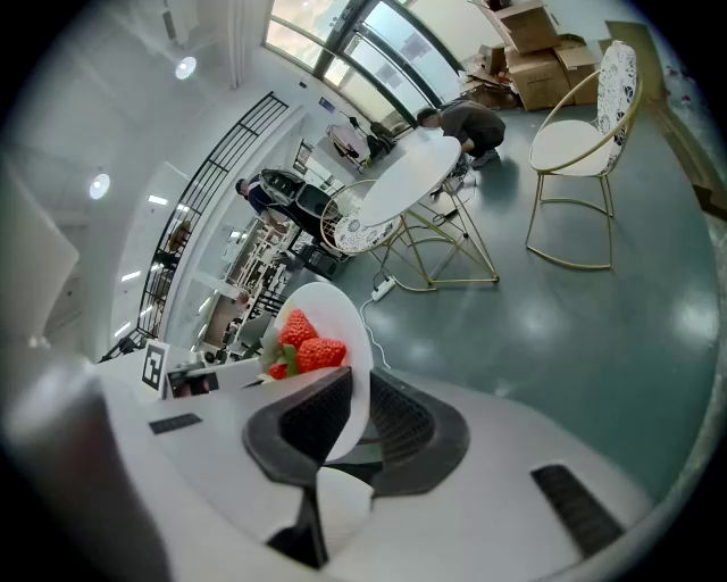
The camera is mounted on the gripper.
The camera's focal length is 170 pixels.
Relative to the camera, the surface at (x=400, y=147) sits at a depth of 3.16 meters.
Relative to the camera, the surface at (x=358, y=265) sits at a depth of 1.96 meters.
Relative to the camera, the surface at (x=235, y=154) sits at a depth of 3.08 meters.
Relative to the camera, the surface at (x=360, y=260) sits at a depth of 1.96 meters.
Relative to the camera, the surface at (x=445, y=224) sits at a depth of 1.20 meters.
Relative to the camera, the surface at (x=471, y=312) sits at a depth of 0.79 meters.
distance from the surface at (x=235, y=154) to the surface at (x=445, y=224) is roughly 5.21 meters
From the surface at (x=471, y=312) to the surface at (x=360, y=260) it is 1.38 meters.
